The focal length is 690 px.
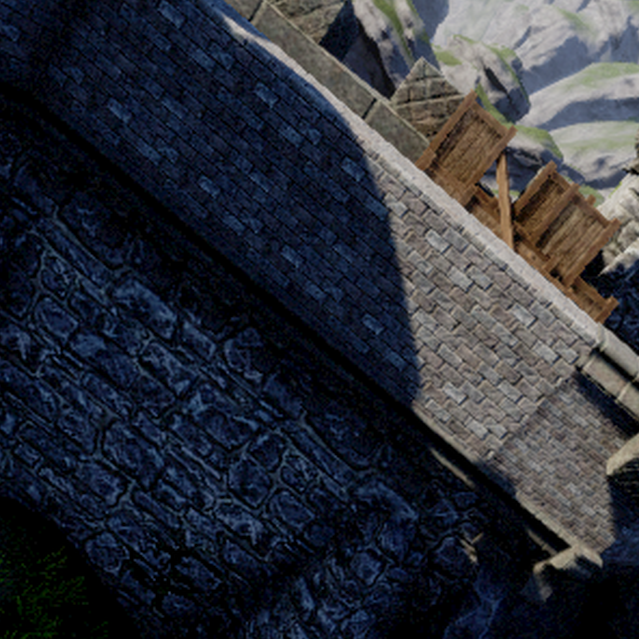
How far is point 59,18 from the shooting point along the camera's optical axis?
10.6 meters

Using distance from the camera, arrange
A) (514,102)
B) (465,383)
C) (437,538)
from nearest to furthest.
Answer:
1. (465,383)
2. (437,538)
3. (514,102)

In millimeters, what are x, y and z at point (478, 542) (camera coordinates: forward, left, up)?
(10327, -2502, -3528)

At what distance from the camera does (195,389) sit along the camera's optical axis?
38.7ft

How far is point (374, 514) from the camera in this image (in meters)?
11.0

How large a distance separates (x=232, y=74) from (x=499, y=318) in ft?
15.7

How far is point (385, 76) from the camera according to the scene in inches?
2562

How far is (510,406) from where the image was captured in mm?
9372

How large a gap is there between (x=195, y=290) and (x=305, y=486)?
357 cm

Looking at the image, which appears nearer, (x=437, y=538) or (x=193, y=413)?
(x=437, y=538)

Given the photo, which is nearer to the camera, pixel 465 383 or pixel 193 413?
pixel 465 383

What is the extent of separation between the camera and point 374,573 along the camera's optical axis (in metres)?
10.8

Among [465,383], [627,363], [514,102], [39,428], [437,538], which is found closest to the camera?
[627,363]

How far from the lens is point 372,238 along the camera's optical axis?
9.65 m

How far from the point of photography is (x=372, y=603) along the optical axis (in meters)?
10.8

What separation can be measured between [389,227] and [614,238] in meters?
5.68

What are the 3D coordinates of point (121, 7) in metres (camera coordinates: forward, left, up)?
(10.31, 2.44, 4.04)

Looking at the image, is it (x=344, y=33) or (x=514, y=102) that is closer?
(x=344, y=33)

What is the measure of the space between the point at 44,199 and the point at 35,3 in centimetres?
283

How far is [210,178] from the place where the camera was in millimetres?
10352

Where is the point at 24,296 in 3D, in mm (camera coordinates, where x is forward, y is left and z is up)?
(12566, 4622, 276)

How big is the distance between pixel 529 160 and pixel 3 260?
6165cm

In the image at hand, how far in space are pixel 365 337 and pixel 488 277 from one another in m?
1.99
